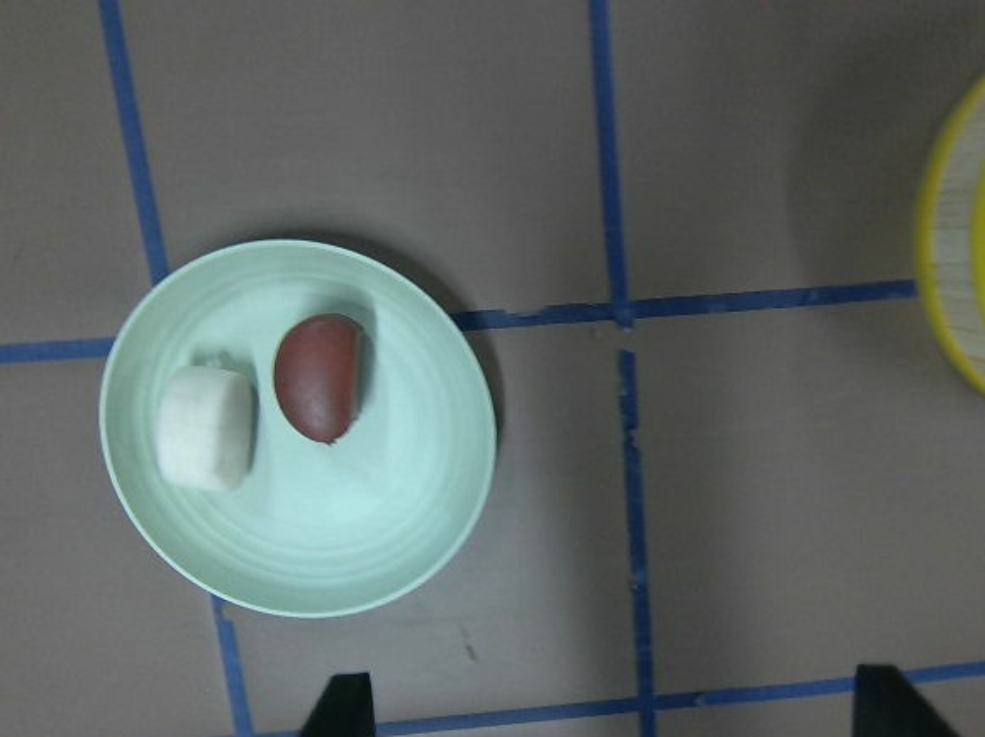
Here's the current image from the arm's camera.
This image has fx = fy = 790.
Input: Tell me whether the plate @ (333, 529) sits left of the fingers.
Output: Yep
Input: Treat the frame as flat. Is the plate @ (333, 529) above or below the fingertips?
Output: Above
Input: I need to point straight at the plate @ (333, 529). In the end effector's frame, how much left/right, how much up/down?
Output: Left 5.3 in, then down 1.6 in
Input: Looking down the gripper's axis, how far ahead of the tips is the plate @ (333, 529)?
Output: 10.9 in
